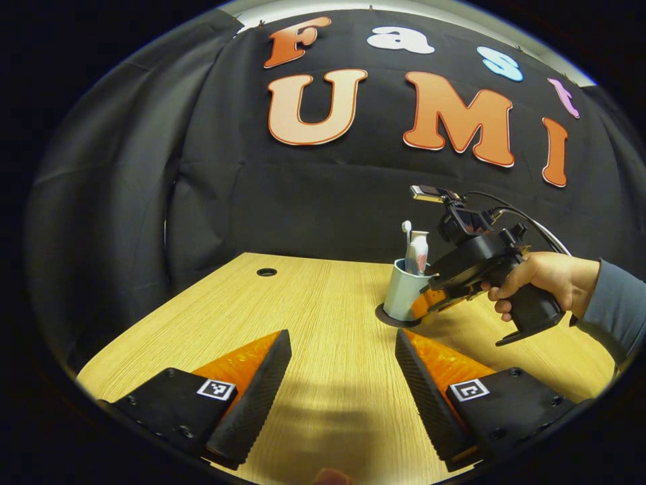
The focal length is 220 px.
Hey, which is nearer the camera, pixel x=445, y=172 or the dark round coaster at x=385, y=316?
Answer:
The dark round coaster at x=385, y=316 is nearer the lens.
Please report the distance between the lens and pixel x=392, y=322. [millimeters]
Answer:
It's about 366 millimeters away.
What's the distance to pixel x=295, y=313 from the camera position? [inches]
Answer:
Maybe 15.5 inches.
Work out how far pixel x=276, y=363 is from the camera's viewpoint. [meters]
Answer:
Estimated at 0.113 meters.
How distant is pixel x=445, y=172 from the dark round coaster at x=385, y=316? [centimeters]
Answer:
roughly 48.1 centimeters
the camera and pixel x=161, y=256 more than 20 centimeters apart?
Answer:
Yes
